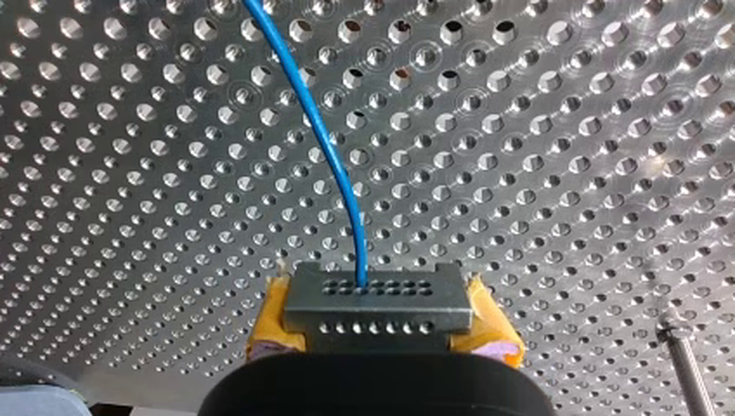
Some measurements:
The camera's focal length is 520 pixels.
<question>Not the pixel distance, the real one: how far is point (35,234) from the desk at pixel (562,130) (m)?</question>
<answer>0.307</answer>
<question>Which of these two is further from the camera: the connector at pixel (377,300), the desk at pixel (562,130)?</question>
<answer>desk</answer>
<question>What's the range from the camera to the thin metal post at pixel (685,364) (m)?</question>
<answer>0.290</answer>
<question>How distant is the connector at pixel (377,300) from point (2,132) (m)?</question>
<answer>0.252</answer>
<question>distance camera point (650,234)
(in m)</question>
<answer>0.260</answer>
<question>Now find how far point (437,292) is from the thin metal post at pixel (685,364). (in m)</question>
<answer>0.241</answer>
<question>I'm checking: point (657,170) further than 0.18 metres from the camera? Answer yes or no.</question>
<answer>yes</answer>
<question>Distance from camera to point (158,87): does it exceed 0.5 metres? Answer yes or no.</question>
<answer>no</answer>
